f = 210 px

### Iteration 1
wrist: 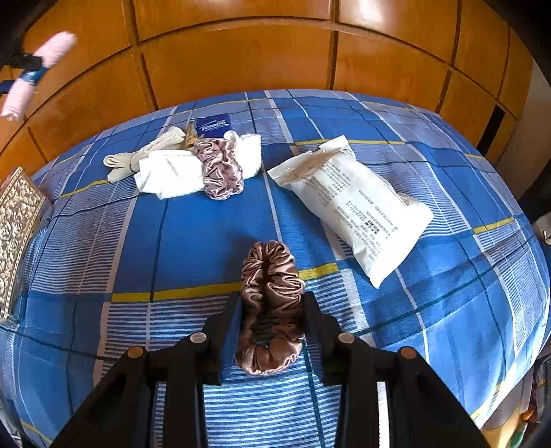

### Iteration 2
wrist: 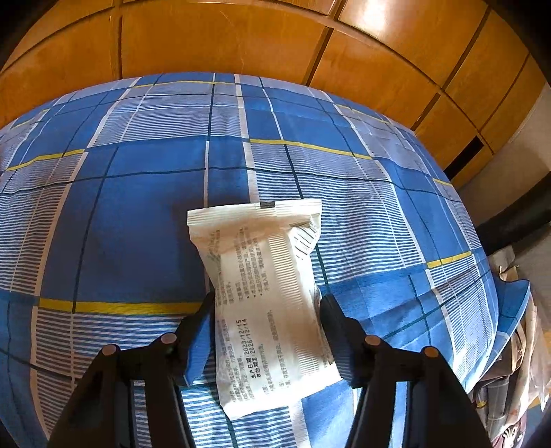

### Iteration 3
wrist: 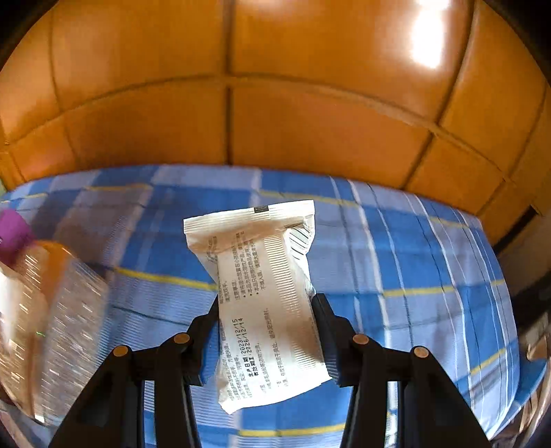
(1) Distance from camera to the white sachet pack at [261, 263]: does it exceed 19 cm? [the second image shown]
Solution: no
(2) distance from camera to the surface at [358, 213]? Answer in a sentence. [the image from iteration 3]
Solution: In camera coordinates, the surface at [358, 213] has a depth of 33.3 cm.
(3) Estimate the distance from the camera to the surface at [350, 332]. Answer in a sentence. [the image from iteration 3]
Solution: The surface at [350, 332] lies at roughly 7.7 cm from the camera.
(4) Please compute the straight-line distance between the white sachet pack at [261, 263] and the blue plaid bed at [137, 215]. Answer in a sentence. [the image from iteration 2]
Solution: A straight line from the white sachet pack at [261, 263] to the blue plaid bed at [137, 215] would be 9.7 cm long.
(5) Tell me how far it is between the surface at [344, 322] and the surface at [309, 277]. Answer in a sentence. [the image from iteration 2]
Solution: In the real scene, the surface at [344, 322] and the surface at [309, 277] are separated by 3.5 cm, point to point.
